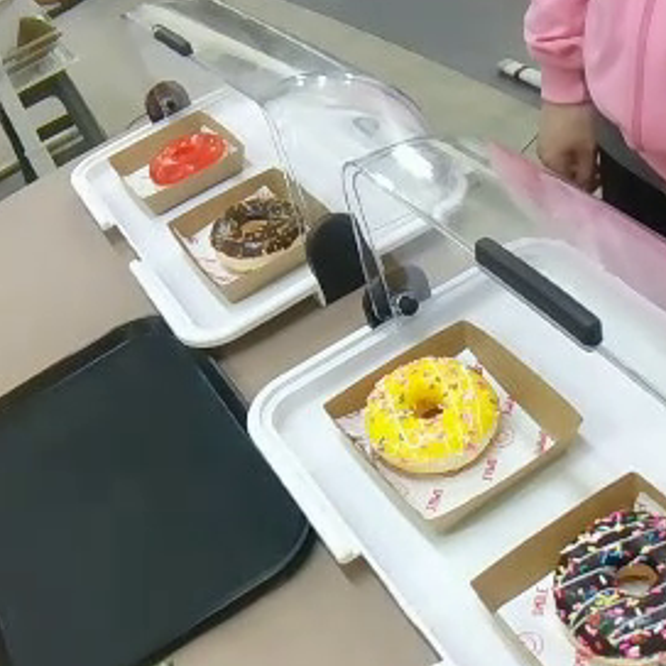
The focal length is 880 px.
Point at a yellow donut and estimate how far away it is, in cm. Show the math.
Pixel: (429, 417)
Edges: (366, 416), (498, 416)
Span in pixels = 498 − 366 = 132 px
Real span ≈ 9.2 cm
Depth = focal length × real span / span in pixels = 880 × 9.2 / 132 = 61.3 cm
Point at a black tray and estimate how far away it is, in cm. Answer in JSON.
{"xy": [121, 515], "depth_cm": 65.8}
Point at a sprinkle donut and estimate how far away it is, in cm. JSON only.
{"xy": [637, 576], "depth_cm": 47.7}
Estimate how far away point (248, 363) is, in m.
0.737
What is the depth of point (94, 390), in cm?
76.7
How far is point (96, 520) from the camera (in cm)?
66.3
